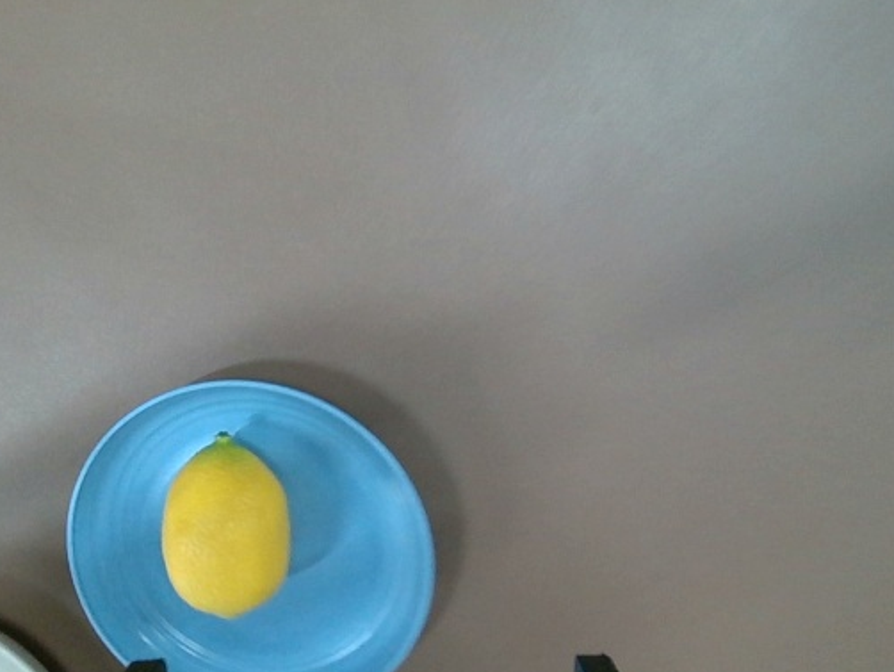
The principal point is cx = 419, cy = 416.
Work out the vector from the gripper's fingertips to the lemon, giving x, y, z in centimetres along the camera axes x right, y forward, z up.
(-7.9, 15.9, 1.7)
